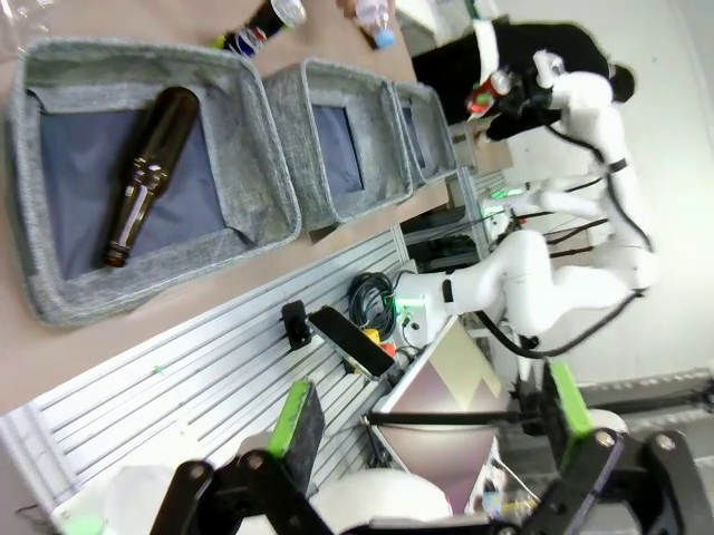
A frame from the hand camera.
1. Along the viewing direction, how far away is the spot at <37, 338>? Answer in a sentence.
The camera is 26.2 centimetres from the spot at <37, 338>.
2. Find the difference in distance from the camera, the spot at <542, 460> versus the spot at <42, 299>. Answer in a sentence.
It's 252.0 centimetres deeper.
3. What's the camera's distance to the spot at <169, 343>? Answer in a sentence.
Its depth is about 52.1 centimetres.
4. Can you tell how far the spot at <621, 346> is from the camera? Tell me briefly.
Roughly 283.6 centimetres.
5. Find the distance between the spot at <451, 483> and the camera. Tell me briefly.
88.4 centimetres.
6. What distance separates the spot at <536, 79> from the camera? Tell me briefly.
Maybe 78.1 centimetres.
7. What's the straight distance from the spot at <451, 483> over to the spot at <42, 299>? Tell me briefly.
~93.5 centimetres
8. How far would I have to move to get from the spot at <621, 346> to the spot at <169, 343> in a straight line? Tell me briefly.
Approximately 342.3 centimetres.
